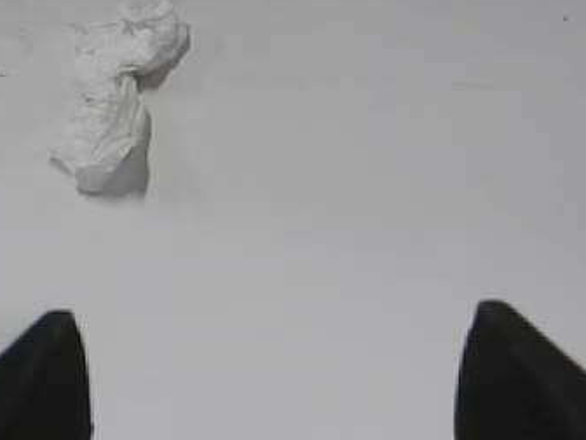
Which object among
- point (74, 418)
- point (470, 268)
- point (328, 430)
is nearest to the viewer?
point (74, 418)

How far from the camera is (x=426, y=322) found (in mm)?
372

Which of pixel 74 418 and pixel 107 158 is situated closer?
pixel 74 418

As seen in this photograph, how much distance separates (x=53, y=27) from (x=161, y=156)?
0.115 m

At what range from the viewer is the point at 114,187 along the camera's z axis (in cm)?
40.5

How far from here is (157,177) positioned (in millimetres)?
411

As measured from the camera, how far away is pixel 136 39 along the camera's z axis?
17.60 inches

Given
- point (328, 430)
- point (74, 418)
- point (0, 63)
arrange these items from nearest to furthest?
point (74, 418)
point (328, 430)
point (0, 63)

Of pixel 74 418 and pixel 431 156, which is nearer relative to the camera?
pixel 74 418

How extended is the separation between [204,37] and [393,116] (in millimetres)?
116

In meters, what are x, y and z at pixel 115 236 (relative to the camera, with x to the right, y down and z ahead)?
(-0.080, 0.007, 0.387)

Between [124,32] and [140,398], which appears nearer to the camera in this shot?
[140,398]

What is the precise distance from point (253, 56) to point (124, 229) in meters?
0.137

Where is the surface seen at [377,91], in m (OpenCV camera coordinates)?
(0.046, -0.069, 0.462)

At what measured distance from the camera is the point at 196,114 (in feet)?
1.444

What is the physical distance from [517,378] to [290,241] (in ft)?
0.972

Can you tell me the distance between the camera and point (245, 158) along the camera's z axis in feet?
1.391

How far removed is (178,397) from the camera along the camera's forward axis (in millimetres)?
341

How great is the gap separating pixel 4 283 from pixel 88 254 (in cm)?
3.7

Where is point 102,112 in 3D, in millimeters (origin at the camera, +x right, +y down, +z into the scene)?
(-93, -52, 414)

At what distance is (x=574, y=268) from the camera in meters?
0.398

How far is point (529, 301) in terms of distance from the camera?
38.3 centimetres

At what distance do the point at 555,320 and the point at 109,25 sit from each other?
0.276 meters
